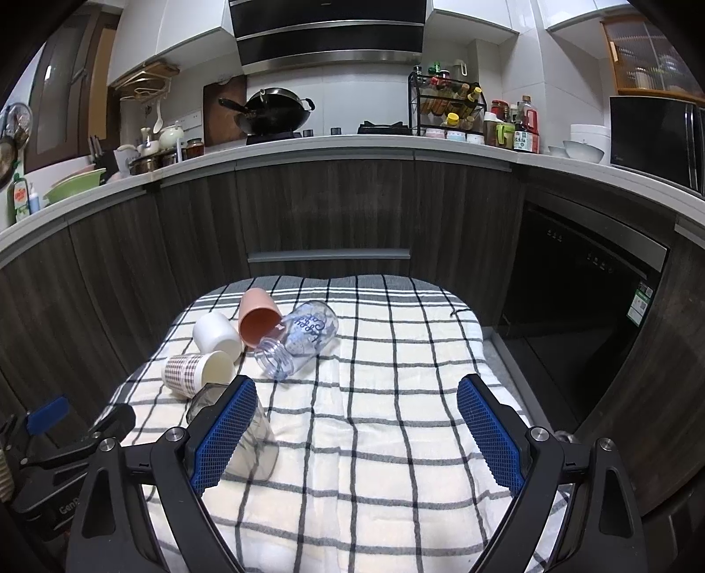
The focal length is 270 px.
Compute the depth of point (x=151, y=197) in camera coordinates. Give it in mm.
772 millimeters

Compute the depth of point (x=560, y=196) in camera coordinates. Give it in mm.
565 millimeters

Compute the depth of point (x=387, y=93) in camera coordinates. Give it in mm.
1077 millimeters

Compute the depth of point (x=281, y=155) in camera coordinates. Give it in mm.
757 millimeters

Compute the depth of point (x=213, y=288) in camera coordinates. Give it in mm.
1008 millimeters

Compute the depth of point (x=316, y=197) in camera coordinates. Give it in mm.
835 millimeters

